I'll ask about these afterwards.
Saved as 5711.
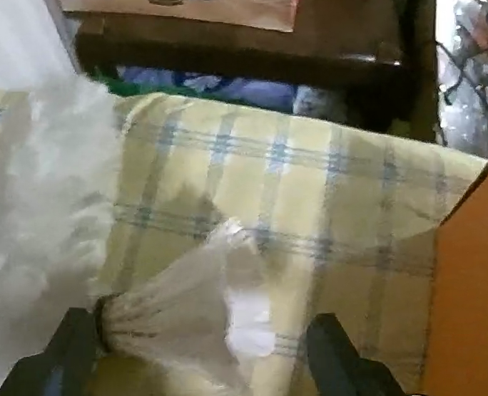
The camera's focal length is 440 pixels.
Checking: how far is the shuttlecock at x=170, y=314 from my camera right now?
around 14.2 centimeters
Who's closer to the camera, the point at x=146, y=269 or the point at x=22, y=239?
the point at x=22, y=239
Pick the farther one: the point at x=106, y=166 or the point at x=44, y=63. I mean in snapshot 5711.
the point at x=44, y=63
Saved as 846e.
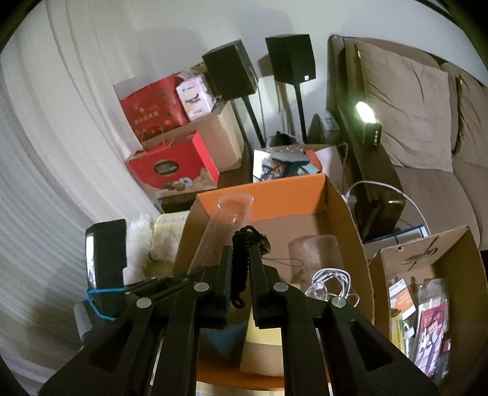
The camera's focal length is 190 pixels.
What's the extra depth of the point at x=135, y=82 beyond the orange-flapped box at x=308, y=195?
around 37.2 centimeters
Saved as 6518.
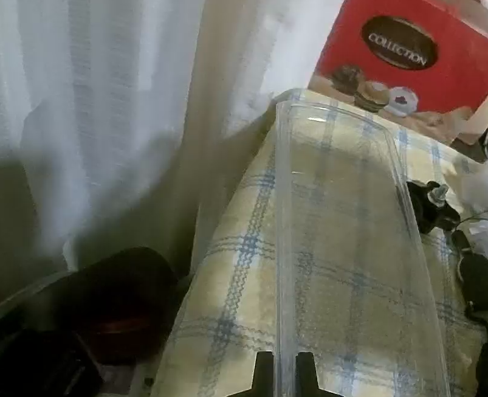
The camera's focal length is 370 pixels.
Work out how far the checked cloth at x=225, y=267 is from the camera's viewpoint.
around 17.2 centimeters
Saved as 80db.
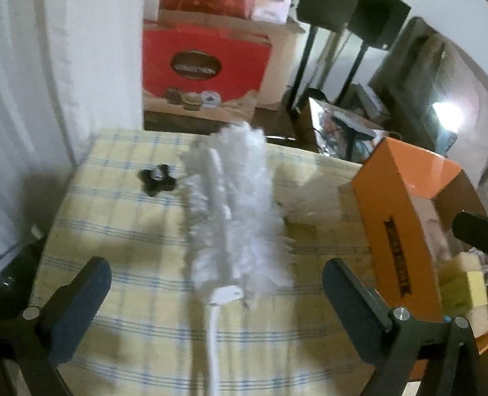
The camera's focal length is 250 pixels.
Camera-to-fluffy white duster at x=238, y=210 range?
around 21.9 centimeters
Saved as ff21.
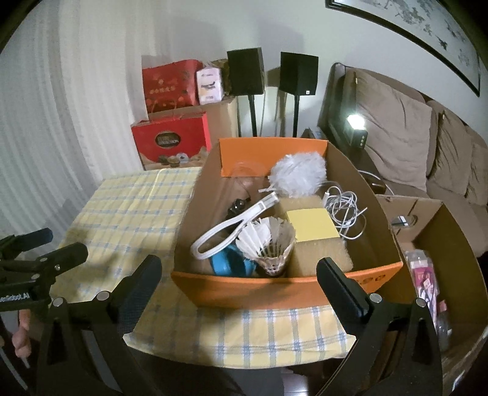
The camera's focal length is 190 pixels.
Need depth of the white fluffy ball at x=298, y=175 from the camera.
around 25.2 centimeters
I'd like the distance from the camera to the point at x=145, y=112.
around 67.8 centimeters
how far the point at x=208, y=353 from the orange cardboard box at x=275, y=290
around 11.6 centimeters
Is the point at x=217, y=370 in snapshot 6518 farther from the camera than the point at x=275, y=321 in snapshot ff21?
no
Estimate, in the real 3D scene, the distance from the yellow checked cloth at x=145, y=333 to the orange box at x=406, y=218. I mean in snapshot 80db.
around 28.4 centimeters
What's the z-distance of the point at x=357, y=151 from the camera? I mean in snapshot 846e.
around 45.7 centimeters
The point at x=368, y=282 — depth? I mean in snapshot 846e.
around 15.9 centimeters
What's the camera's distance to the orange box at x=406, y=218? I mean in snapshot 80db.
around 23.5 centimeters
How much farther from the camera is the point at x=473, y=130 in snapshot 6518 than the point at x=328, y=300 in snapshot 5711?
43.3 centimeters
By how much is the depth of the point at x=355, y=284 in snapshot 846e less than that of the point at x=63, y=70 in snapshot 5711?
30.2 centimeters
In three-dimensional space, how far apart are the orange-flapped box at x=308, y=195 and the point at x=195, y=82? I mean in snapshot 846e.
around 57.3 centimeters
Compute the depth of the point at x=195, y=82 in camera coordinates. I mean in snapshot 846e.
around 57.1 centimeters
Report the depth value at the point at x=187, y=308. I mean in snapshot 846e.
around 6.1 centimeters
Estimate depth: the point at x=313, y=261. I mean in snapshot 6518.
around 18.0 centimeters
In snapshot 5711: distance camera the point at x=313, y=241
around 20.3 centimeters
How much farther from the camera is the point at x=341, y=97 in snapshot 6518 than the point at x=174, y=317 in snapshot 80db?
37.0 centimeters
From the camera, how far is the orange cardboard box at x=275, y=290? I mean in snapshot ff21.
around 15.1 centimeters
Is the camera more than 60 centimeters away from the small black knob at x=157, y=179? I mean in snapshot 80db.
no
